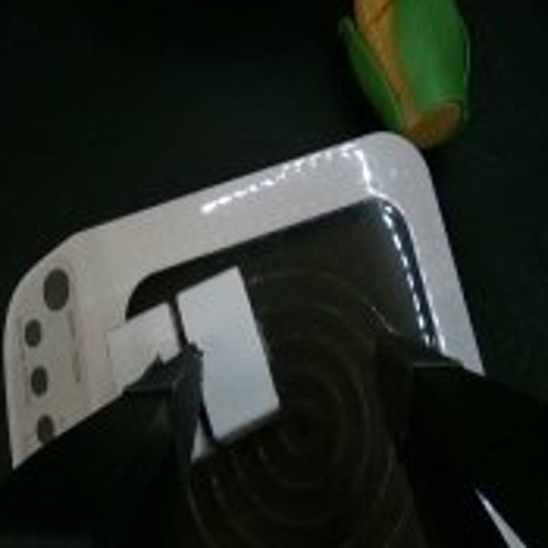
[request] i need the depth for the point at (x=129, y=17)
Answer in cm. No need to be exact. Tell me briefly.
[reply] Maybe 24 centimetres.
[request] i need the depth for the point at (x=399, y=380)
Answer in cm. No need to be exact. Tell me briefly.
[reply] Maybe 13 centimetres.
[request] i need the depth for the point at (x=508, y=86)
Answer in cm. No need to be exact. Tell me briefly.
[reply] Maybe 23 centimetres.
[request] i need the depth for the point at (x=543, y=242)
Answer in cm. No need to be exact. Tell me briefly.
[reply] Maybe 21 centimetres.
